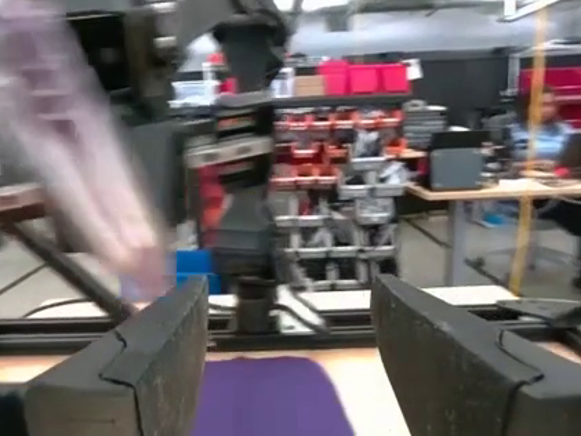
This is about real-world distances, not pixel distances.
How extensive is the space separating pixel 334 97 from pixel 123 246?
6.596 feet

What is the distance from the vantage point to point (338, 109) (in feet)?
6.931

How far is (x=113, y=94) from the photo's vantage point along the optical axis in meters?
0.213

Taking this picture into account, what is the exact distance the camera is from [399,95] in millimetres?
2086

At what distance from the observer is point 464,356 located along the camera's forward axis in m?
0.071

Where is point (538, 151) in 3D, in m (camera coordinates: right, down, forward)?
(1.433, -0.390, 2.725)

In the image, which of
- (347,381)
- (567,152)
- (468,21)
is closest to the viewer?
(347,381)

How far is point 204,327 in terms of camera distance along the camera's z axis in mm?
95

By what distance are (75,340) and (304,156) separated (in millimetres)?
1716

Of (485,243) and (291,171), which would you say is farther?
(485,243)

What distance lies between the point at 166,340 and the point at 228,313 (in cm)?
55.0

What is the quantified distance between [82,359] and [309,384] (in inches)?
17.64

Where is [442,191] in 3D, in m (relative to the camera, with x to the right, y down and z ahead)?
(0.679, -0.122, 2.088)

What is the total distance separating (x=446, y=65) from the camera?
15.428 feet

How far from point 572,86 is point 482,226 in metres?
1.659

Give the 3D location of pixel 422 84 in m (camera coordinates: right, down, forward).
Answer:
(1.349, -1.373, 4.720)

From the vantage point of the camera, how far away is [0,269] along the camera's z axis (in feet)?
11.238

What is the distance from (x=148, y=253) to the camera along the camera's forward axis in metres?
0.174

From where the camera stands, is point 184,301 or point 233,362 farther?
point 233,362

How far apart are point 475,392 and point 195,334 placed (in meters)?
0.049

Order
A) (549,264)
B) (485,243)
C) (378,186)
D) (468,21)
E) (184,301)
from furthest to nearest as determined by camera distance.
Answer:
(468,21), (485,243), (549,264), (378,186), (184,301)

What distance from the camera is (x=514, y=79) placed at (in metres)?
4.698
